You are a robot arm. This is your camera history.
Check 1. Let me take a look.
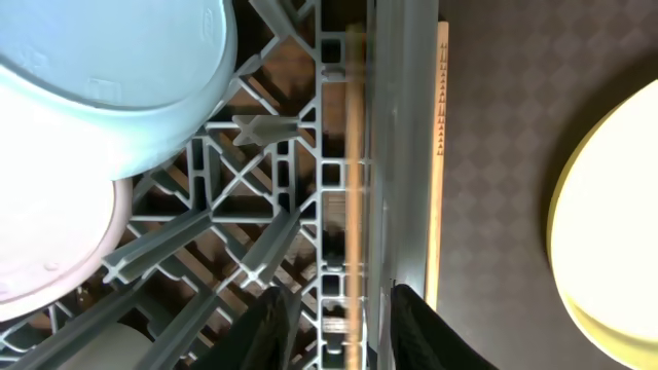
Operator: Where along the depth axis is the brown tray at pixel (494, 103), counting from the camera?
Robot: 7.5in, roughly.
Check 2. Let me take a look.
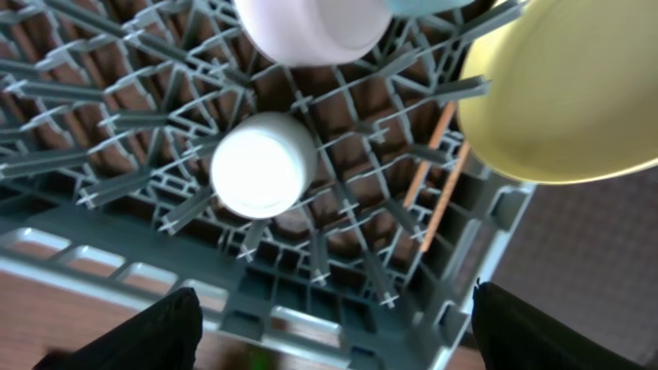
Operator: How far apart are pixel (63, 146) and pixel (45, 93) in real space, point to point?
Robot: Estimated: 3.9in.
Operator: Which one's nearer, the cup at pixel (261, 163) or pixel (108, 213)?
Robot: It's the cup at pixel (261, 163).
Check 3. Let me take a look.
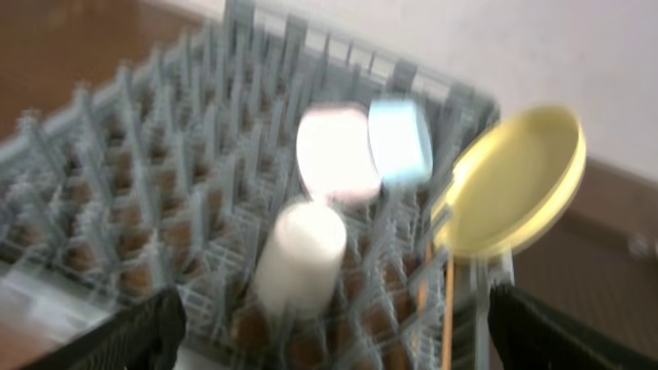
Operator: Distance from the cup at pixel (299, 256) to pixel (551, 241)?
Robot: roughly 16.2in
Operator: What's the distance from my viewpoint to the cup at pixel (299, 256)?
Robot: The camera is 9.3in from the cup at pixel (299, 256).
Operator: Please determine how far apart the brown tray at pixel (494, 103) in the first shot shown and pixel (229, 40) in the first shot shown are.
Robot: They're about 5.7in apart.
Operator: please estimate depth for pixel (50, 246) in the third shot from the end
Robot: About 5.3in.
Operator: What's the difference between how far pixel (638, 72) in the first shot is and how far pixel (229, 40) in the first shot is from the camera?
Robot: It's 1.9in farther away.
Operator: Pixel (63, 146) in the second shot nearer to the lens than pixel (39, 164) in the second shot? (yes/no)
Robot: no
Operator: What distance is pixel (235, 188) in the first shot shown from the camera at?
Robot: 7.9in, roughly.
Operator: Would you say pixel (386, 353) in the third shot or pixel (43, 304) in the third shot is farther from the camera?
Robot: That would be pixel (386, 353) in the third shot.
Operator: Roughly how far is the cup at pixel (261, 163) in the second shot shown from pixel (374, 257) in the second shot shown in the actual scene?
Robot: 6.3in or so.
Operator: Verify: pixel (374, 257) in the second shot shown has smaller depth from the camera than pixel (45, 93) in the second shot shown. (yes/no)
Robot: no
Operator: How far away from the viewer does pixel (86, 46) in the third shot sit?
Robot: Close to 20.1in.
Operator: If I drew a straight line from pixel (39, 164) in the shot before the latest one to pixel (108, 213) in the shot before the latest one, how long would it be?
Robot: That's roughly 2.9in.
